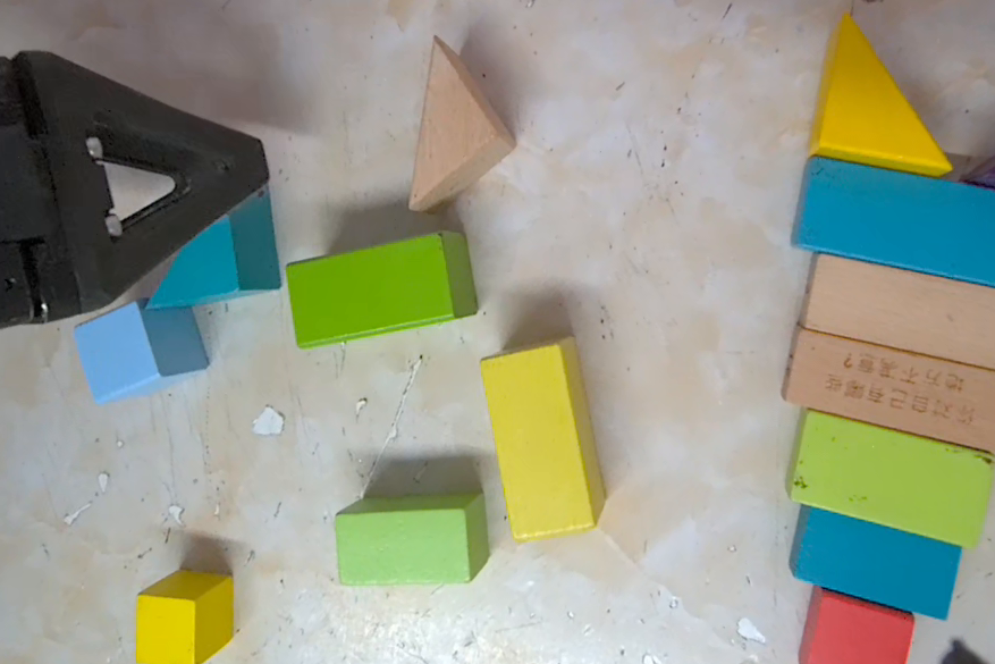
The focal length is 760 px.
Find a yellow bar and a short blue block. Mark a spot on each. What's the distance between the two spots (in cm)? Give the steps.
Yellow bar: pixel (542, 439), depth ≈ 26.0 cm
Short blue block: pixel (877, 564), depth ≈ 25.5 cm
Offset across the image ≈ 11.9 cm
Depth offset = 26.0 - 25.5 = 0.5 cm
Distance = sqrt(offset across the image^2 + depth offset^2) = sqrt(11.9^2 + 0.5^2) = 11.9 cm
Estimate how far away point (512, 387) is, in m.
0.262
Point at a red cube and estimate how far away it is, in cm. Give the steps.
Pixel: (860, 644)
Edges: (805, 634), (907, 663)
Size in the image = sqrt((907 - 805)^2 + (663 - 634)^2) = 106 px
Actual size ≈ 3.4 cm
Depth = focal length * actual size / size in the image = 760 * 3.4 / 106 = 24.4 cm
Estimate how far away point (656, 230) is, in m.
0.283
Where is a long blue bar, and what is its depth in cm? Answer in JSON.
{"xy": [945, 229], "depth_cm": 25.0}
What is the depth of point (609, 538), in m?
0.286
